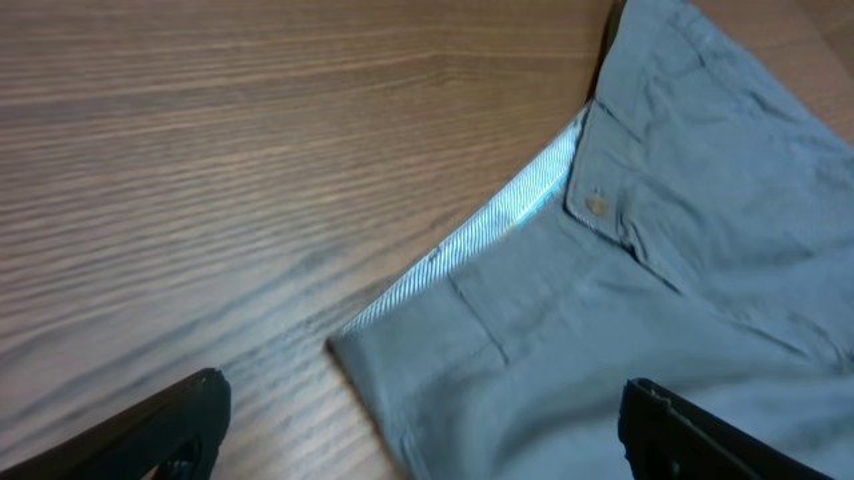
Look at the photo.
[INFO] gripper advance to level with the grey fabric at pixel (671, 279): 177 mm
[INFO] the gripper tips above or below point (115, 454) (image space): above
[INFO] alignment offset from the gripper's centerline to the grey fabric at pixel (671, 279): right 163 mm, then down 78 mm
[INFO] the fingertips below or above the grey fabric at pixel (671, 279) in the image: below
